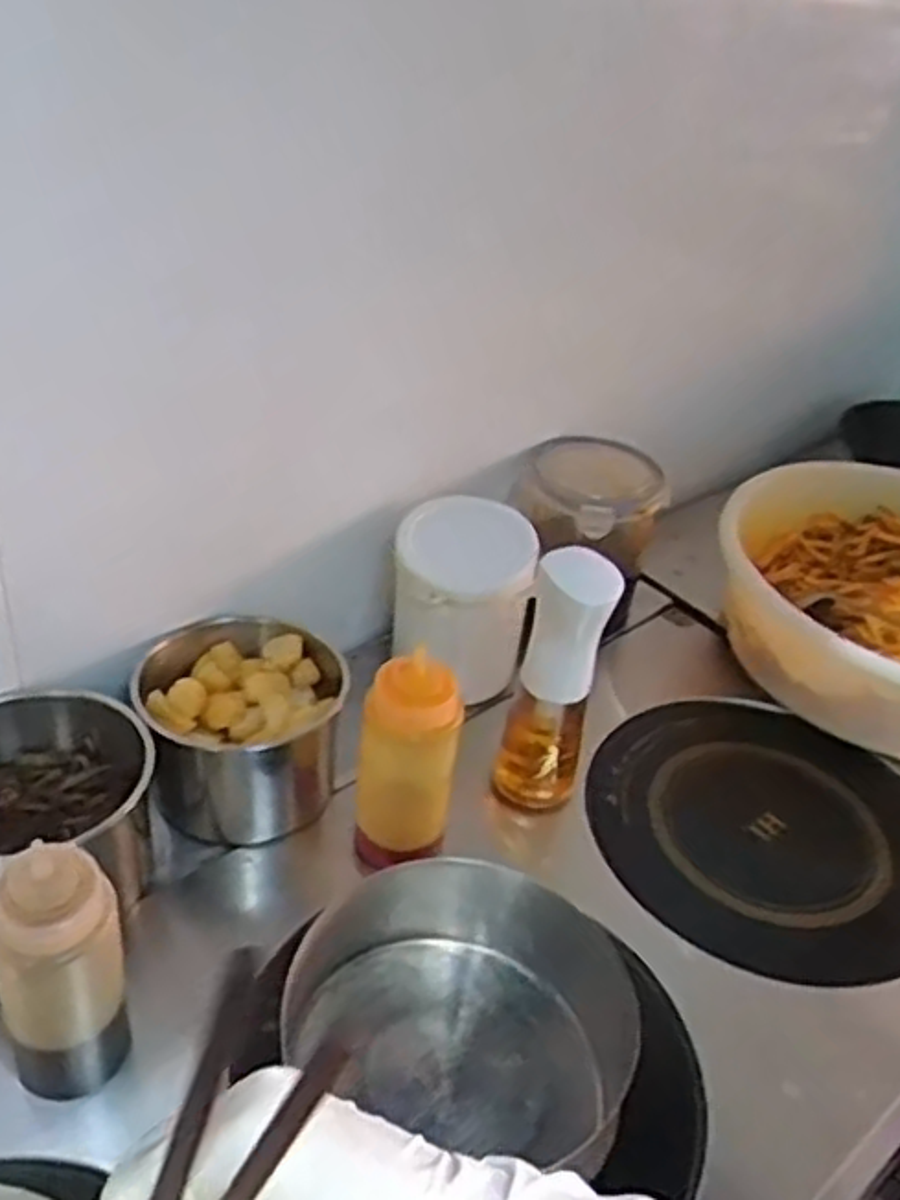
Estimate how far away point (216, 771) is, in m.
0.778
